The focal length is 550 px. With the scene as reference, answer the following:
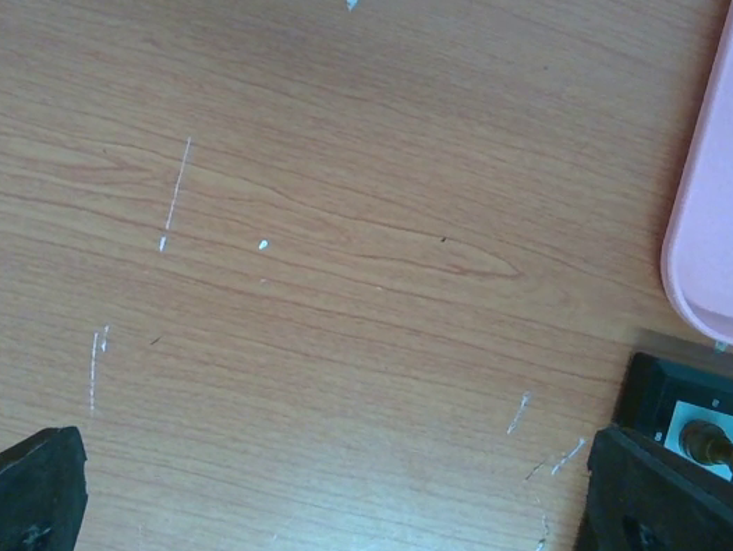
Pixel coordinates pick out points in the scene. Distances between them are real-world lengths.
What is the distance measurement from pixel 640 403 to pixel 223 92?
211 millimetres

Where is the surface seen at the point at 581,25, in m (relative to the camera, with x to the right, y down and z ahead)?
(0.091, -0.106, 0.234)

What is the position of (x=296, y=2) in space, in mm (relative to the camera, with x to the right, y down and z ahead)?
(-28, -110, 216)

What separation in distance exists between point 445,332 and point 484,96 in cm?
10.0

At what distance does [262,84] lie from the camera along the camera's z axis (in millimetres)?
215

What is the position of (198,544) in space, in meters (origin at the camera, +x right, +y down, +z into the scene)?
(-0.068, 0.109, 0.218)

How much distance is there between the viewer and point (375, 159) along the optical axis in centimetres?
22.3

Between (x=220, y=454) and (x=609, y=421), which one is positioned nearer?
(x=220, y=454)

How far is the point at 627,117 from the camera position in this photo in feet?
0.782

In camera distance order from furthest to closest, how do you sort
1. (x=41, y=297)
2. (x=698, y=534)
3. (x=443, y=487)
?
(x=443, y=487) → (x=41, y=297) → (x=698, y=534)

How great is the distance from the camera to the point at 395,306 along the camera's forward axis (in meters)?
0.226

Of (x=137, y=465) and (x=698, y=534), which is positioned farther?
(x=137, y=465)

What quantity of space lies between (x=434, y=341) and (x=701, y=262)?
4.81 inches

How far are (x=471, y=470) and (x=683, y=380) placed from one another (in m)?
0.093

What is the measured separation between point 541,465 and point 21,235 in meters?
0.233

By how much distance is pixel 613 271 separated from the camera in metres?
0.240

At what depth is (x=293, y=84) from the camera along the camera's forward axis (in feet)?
0.713

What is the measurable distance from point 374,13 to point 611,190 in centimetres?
12.5

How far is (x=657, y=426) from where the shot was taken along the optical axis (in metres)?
0.228

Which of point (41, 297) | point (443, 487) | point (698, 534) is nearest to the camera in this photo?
point (698, 534)

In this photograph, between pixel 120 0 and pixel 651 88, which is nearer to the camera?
pixel 120 0

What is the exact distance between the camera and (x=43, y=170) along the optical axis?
8.04 inches

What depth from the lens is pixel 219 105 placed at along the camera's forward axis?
0.213 meters
